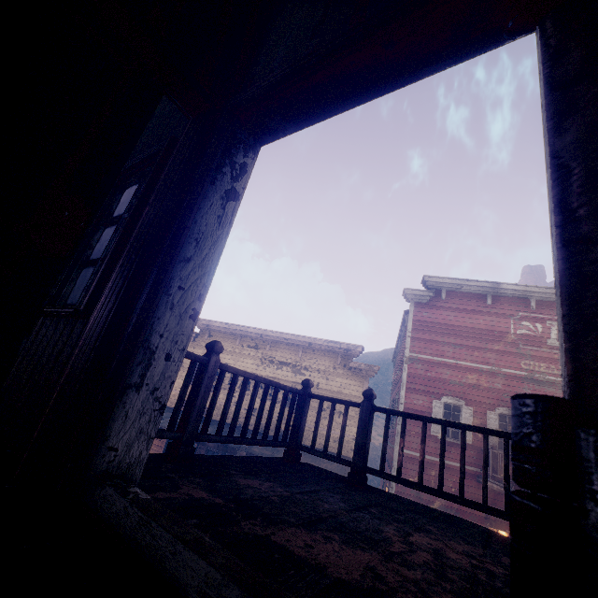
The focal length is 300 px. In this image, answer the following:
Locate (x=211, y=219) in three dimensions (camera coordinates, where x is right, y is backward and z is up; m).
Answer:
(-0.52, -1.78, 0.47)

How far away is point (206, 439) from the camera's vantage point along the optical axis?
9.80ft

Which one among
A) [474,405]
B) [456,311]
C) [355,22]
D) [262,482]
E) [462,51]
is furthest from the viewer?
[456,311]

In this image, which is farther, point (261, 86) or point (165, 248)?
point (261, 86)

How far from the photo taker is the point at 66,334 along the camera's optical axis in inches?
76.8

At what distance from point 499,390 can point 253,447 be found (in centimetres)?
1020

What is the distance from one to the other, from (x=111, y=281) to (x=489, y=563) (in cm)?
298

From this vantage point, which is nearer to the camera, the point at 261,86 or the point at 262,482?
the point at 261,86

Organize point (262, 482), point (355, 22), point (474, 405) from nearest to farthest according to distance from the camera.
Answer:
point (355, 22) < point (262, 482) < point (474, 405)

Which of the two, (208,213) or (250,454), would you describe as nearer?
(208,213)

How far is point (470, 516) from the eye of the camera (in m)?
10.9

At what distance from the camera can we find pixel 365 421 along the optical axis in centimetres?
378

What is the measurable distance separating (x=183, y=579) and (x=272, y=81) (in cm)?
223

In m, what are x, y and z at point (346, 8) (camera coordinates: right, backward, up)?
(0.28, -1.80, 1.74)

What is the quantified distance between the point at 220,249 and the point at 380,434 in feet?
135

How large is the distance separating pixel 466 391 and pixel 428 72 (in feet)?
44.7

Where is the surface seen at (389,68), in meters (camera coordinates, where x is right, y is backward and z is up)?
(0.45, -1.50, 1.15)

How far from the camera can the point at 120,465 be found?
1.34 metres

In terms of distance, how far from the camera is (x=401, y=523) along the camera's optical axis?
7.88 ft

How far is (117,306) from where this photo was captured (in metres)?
1.45

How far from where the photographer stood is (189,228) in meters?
1.63

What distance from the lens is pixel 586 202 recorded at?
588 mm

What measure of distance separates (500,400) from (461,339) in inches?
109
